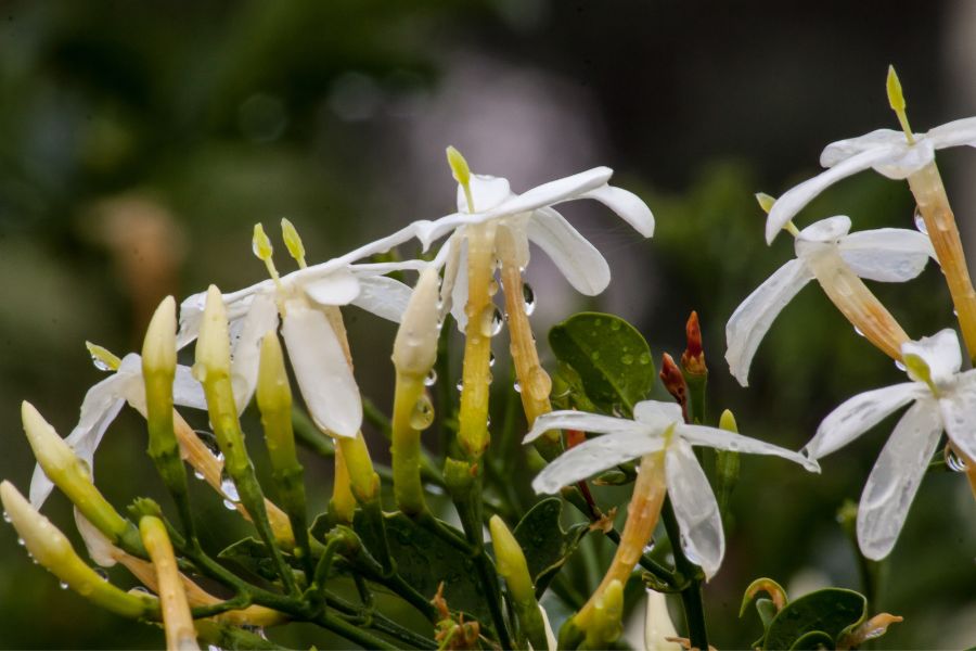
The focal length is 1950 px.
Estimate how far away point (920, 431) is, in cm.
19.0
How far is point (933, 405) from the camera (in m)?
0.189
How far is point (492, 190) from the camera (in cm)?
21.7
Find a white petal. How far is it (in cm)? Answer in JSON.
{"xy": [897, 479], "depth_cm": 18.9}
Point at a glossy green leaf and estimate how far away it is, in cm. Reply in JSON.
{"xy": [605, 358], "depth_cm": 20.6}
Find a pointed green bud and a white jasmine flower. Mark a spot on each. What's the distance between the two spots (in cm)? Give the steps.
Pointed green bud: pixel (71, 474), depth: about 20.1 cm
White jasmine flower: pixel (678, 463), depth: about 19.5 cm
Gap across the image: about 6.2 cm
Depth gap = 20.1 - 19.5 = 0.6 cm
Distance = sqrt(gap across the image^2 + depth gap^2) = sqrt(6.2^2 + 0.6^2) = 6.2 cm
